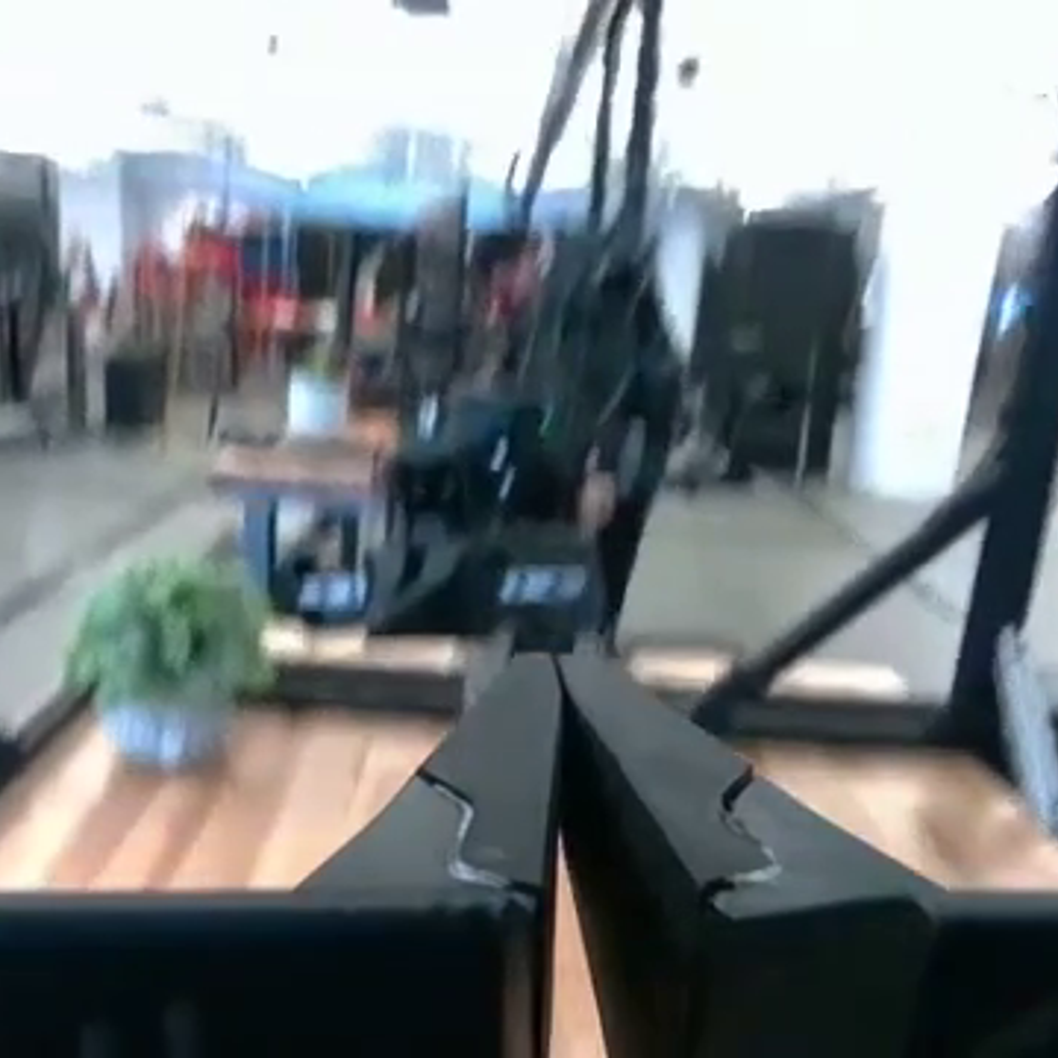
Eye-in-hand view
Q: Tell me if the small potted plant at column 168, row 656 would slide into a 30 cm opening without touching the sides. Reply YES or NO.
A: YES
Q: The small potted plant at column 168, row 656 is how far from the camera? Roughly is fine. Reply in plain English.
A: Looks like 65 cm.
